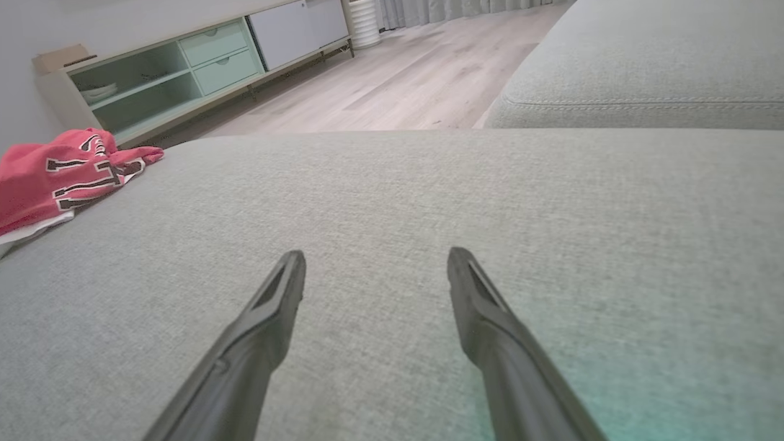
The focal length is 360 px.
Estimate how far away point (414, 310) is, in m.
0.123
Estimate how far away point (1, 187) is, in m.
0.271
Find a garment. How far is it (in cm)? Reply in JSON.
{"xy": [32, 184], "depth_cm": 29.4}
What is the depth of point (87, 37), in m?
1.711
